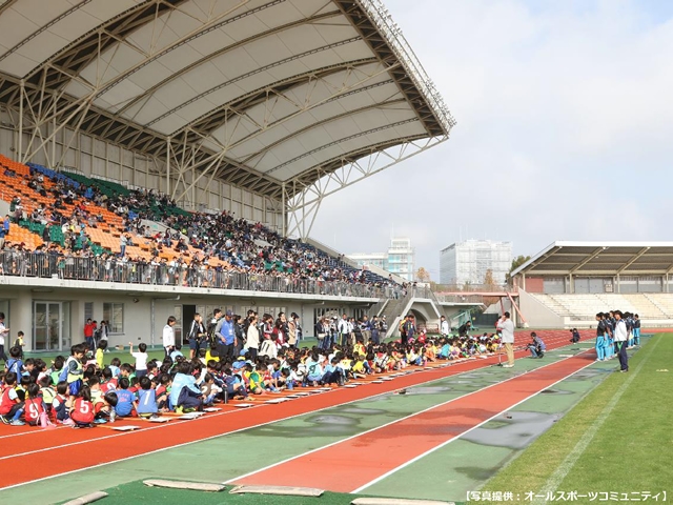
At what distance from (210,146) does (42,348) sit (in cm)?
2250

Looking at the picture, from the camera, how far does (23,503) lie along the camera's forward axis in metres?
7.51

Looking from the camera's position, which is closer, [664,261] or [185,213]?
[185,213]

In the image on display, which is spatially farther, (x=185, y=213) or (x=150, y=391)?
(x=185, y=213)

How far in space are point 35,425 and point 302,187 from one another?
48.9 m

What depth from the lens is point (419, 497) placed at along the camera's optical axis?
7.54 m

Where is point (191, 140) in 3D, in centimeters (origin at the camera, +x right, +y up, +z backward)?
(-890, 689, -4597)

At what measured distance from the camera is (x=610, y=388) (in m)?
16.8

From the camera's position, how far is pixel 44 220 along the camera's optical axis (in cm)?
2898

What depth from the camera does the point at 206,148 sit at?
156ft

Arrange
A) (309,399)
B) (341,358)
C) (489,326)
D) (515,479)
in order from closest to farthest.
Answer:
(515,479), (309,399), (341,358), (489,326)

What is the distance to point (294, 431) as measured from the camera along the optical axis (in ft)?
39.2

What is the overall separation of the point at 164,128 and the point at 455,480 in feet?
122

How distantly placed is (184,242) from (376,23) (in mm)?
14671

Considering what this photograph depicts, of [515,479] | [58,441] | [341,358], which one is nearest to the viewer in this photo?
[515,479]

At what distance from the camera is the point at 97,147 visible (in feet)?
140

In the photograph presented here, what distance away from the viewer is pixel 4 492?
26.0 ft

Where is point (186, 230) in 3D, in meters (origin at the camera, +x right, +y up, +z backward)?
(-8.35, 1.20, -41.62)

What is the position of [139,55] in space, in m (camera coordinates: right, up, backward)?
(-8.76, 8.76, -33.19)

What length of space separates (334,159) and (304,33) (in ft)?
68.4

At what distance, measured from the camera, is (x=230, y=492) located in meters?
7.74

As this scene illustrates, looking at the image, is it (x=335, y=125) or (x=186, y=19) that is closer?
(x=186, y=19)

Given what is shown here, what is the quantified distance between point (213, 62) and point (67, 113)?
8242 mm
